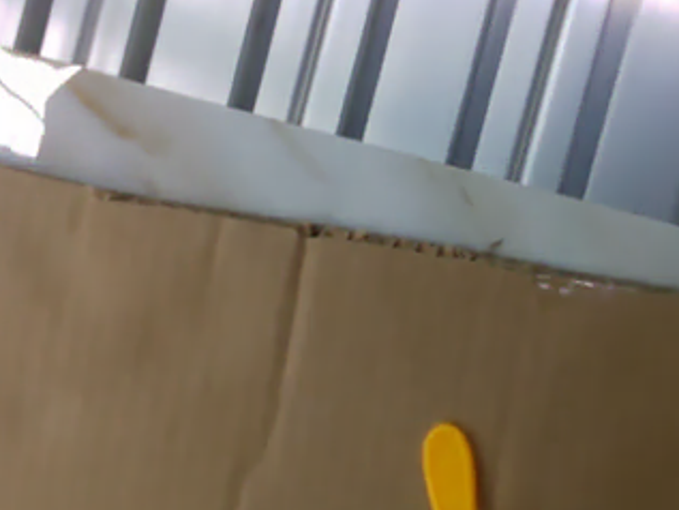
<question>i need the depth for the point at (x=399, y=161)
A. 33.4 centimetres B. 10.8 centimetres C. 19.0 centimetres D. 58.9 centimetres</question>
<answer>A.</answer>
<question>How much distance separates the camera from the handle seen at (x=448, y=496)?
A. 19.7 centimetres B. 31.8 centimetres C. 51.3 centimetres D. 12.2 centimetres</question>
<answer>B.</answer>
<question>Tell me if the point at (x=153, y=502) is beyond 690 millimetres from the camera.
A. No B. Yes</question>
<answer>A.</answer>
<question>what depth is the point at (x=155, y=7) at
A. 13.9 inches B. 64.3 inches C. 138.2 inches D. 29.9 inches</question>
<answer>A.</answer>
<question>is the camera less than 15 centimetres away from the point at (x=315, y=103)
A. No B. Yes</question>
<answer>A.</answer>
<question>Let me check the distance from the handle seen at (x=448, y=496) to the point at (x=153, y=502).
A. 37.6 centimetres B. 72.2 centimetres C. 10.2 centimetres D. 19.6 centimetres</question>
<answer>C.</answer>
